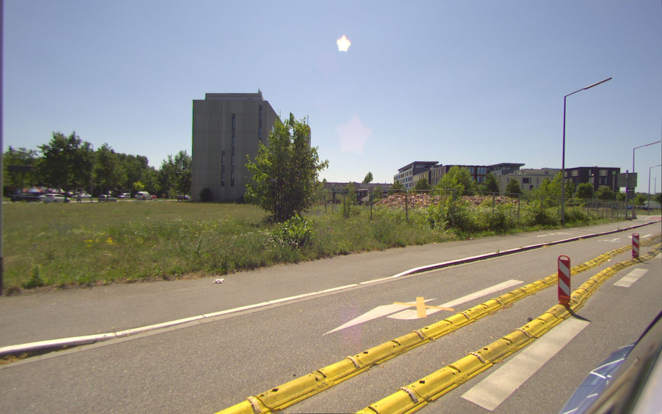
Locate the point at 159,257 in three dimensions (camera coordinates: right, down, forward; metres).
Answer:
(-3.63, 1.14, 7.43)

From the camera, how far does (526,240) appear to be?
1351 centimetres

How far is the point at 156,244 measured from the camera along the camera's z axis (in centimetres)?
925

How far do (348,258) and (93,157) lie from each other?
5907 cm

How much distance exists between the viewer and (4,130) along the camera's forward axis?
15.9 ft

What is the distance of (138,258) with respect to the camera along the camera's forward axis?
6834 mm

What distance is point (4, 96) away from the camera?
4874mm

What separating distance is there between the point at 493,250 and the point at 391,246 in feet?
10.3

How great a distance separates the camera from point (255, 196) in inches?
633

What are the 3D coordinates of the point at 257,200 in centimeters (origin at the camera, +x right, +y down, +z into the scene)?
(-324, -12, 1612)

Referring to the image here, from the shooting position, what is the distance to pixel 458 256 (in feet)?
30.4

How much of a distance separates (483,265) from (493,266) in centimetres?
21

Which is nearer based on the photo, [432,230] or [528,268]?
[528,268]

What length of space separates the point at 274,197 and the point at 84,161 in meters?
50.3

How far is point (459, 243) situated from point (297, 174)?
8.50 metres

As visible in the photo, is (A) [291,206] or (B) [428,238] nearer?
(B) [428,238]

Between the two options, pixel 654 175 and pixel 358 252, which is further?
pixel 654 175

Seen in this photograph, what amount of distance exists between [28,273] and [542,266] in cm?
1048

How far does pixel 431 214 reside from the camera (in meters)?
15.4

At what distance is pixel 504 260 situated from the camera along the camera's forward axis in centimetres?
934

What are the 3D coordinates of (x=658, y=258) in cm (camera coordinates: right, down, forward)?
(950, 153, 979)

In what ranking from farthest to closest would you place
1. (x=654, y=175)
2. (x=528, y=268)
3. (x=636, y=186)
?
(x=654, y=175) → (x=636, y=186) → (x=528, y=268)

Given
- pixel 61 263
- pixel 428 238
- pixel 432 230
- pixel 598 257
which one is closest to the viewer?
pixel 61 263
